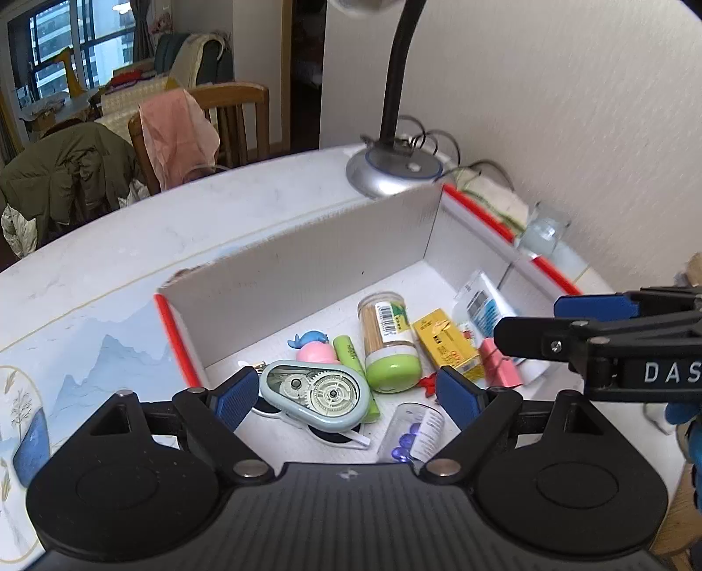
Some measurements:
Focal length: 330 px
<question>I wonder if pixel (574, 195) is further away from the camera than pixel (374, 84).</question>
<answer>No</answer>
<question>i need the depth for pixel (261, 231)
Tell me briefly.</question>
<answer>Close to 41 cm.</answer>
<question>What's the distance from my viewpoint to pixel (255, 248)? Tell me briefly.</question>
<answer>I'd say 23 cm.</answer>
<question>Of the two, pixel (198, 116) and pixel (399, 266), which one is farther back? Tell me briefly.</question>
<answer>I'd go with pixel (198, 116).</answer>
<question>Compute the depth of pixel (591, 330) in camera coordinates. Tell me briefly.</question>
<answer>I'd say 9 cm.</answer>
